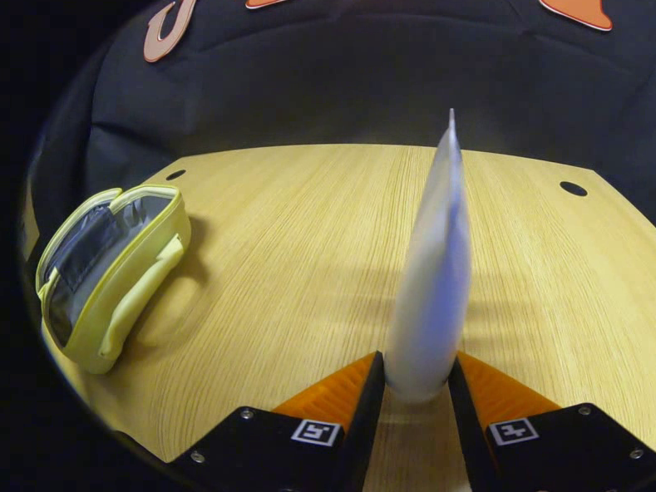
Say which is nearer to the lens: the wooden table at (584, 301) or the spot at (538, 108).
Options: the spot at (538, 108) | the wooden table at (584, 301)
Answer:
the wooden table at (584, 301)
Which is the closer of the two, the spot at (625, 214) or the spot at (535, 404)?
Options: the spot at (625, 214) | the spot at (535, 404)
Answer:
the spot at (535, 404)
Which has the lower depth value, the spot at (499, 92) or the spot at (308, 305)?
Options: the spot at (499, 92) | the spot at (308, 305)
Answer:
the spot at (308, 305)
Tell me the distance from the viewpoint to the spot at (456, 64).
Options: 202 mm | 310 mm | 132 mm
Answer:
310 mm
Give me the range from the camera to the spot at (398, 46).
Options: 644 mm | 156 mm | 317 mm | 77 mm
Answer:
317 mm
Next, the distance between the spot at (625, 214) and the wooden table at (584, 301).
Options: 134 mm | 272 mm
Answer:
272 mm
I need the actual distance from the spot at (456, 64) to the spot at (398, 46), not the on-screen one.
Options: 205 mm | 106 mm | 28 mm | 55 mm
Answer:
106 mm
